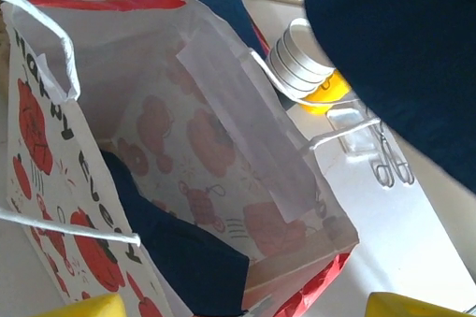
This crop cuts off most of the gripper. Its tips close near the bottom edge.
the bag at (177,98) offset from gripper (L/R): Left: 5.5 cm
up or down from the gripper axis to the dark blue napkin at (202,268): Down
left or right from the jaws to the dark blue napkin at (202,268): Left
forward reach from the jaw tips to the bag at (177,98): 23.7 cm
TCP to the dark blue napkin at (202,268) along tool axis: 14.4 cm
